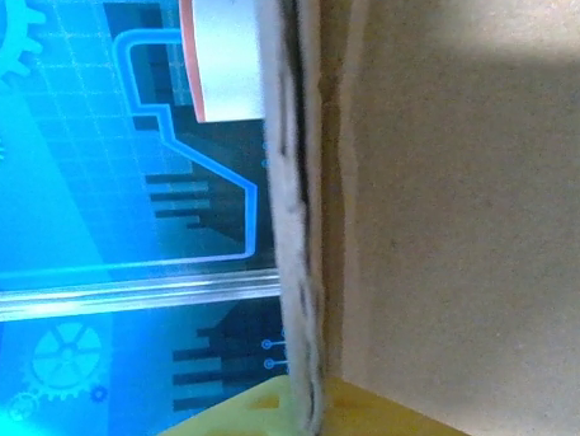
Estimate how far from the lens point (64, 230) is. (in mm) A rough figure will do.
It's 775 mm away.
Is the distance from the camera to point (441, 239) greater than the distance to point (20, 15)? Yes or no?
No
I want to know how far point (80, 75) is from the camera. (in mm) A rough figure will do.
Somewhere near 538 mm.
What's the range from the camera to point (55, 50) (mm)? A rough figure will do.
About 508 mm.
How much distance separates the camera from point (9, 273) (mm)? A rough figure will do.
858 mm, roughly.
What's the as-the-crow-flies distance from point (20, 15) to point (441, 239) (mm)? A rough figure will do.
Best guess: 508 mm.
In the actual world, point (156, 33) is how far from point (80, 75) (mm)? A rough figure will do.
Looks like 102 mm.
